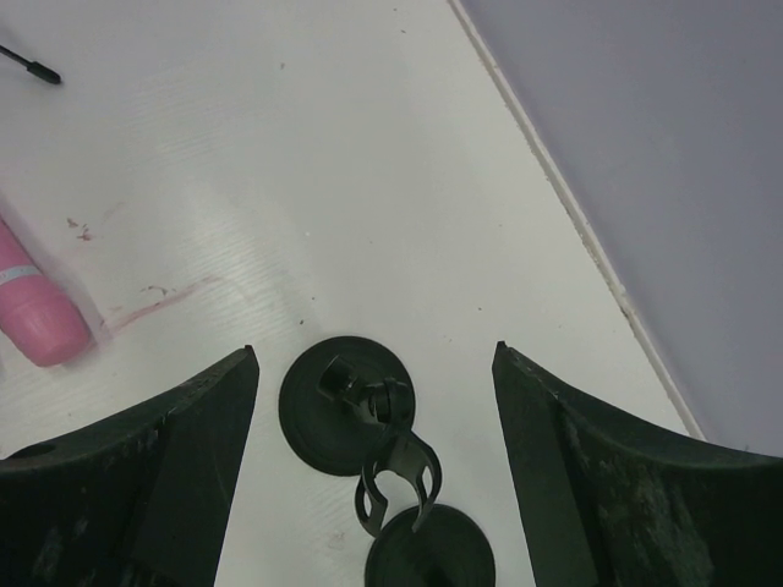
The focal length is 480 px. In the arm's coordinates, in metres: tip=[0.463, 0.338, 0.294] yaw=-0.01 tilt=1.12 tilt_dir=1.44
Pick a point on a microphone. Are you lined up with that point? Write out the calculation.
Microphone: at (42, 321)
Spot straight below the gripper: (330, 383)
Offset right in the picture ≈ -0.196 m
Offset up in the picture ≈ 0.048 m
Picture right, in the arm's axes = (cos(yaw), sin(yaw)) = (cos(-0.01), sin(-0.01)) = (1.000, -0.010)
Picture up, in the arm's axes = (-sin(yaw), cos(yaw)) = (0.010, 1.000)
Move = offset right × picture right + offset up × picture up = -0.196 × (1.000, -0.010) + 0.048 × (0.010, 1.000) = (-0.196, 0.050) m
Goal = tip + move = (0.463, 0.338) + (-0.196, 0.050) = (0.267, 0.388) m
Distance to move = √((-0.196)² + 0.050²) = 0.202 m
Lined up (within 0.02 m)? 0.202 ≥ 0.02, so no
